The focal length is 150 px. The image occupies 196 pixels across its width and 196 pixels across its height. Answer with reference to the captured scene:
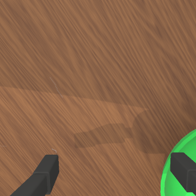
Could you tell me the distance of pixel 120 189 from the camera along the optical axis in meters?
0.147

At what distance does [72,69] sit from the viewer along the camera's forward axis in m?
0.125

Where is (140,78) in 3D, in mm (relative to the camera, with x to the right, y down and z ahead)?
(35, -16, 126)

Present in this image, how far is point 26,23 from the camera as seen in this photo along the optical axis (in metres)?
0.117

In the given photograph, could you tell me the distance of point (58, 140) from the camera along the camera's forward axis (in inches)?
5.40

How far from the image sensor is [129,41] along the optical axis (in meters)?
0.120

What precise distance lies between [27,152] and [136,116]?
10.4cm

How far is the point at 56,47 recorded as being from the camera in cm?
12.1

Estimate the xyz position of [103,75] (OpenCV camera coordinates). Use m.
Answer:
(0.005, -0.018, 0.126)

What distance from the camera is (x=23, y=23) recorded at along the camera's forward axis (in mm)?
117

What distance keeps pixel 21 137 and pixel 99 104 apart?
7.7 cm

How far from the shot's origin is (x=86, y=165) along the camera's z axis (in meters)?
0.142

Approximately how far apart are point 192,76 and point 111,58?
2.69 inches

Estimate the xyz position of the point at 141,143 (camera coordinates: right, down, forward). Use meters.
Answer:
(0.040, 0.042, 0.138)

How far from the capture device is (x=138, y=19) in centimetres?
11.7
